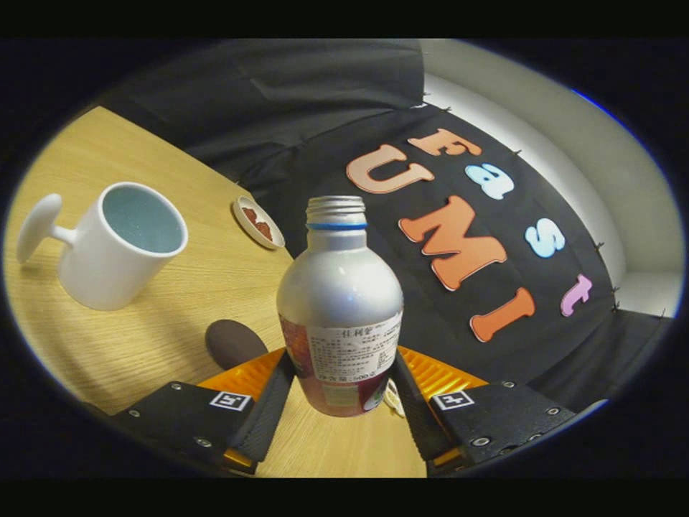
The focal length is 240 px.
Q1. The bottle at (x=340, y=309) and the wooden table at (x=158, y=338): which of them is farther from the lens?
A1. the wooden table

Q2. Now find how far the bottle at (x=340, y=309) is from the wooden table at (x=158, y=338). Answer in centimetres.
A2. 18.2 cm

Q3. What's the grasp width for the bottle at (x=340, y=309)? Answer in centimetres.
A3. 6.1 cm

